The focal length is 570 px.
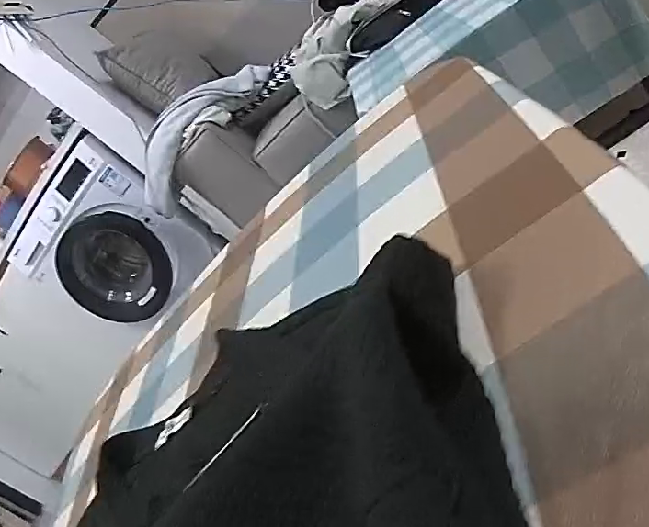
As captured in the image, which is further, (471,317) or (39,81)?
(39,81)

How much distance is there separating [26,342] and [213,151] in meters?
1.412

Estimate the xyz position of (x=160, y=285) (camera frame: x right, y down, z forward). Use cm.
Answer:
(-64.4, 6.2, 216.1)

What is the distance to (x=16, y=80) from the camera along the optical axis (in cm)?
246.2

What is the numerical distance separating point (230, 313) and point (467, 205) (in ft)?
0.879

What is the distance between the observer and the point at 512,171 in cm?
29.4

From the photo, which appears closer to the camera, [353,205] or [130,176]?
[353,205]

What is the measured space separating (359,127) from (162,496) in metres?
0.425

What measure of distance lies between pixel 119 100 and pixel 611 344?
2146mm

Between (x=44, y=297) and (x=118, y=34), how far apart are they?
122.2 cm

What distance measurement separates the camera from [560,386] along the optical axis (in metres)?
0.172

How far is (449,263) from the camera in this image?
267 millimetres

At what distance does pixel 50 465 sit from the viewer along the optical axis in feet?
9.198

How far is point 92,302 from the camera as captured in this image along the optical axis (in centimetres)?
221.3

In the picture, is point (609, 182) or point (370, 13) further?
point (370, 13)

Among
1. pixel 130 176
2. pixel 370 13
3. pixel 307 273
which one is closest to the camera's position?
pixel 307 273

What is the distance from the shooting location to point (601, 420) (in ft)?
0.492

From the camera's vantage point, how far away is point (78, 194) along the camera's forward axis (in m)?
2.072

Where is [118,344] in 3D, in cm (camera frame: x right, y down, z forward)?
(-93.1, 31.5, 240.0)

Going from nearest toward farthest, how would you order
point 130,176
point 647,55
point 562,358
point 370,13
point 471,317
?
point 562,358 < point 471,317 < point 647,55 < point 370,13 < point 130,176

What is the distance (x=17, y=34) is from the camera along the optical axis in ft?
5.971

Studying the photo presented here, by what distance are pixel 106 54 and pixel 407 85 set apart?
187.4 centimetres

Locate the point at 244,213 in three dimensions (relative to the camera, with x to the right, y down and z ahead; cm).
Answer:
(-27.2, -17.6, 189.9)
